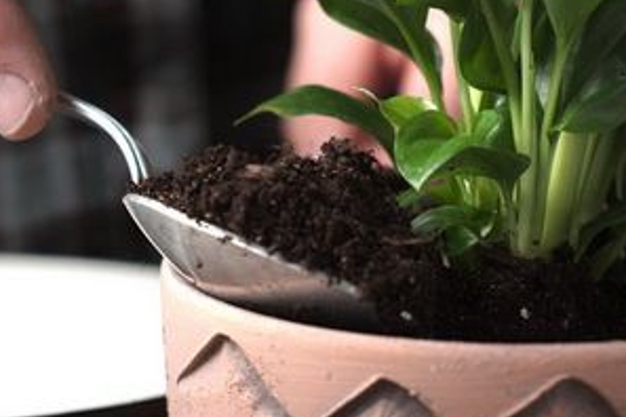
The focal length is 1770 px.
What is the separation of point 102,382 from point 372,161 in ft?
0.66

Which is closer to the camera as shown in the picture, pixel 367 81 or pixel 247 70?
pixel 367 81

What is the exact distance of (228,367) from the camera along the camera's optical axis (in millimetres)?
380

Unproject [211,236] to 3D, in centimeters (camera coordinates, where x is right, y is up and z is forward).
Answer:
(-2, -1, 38)

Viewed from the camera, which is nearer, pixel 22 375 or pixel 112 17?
pixel 22 375

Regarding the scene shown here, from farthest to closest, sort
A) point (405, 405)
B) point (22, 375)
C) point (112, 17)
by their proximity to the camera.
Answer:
point (112, 17) > point (22, 375) > point (405, 405)

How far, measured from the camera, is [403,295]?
0.36 m

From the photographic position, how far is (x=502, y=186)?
1.30ft

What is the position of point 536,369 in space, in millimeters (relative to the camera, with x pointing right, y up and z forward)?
(42, -31, 349)

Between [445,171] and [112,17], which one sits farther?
[112,17]

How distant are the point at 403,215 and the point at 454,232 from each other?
0.06 feet

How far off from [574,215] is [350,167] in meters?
0.05

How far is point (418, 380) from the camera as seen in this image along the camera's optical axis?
1.16 ft

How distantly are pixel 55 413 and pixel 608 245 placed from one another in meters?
0.15

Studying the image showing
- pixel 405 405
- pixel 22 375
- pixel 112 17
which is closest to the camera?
pixel 405 405

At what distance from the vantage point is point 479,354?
0.35 meters

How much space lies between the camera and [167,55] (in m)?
0.91

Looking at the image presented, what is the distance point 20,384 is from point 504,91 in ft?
0.88

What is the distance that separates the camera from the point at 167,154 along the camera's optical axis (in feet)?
3.03

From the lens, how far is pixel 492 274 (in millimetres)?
376

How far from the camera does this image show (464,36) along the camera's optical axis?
0.40 metres

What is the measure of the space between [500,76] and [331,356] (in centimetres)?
8

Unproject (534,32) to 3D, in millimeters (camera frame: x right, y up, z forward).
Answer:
(48, 39, 394)
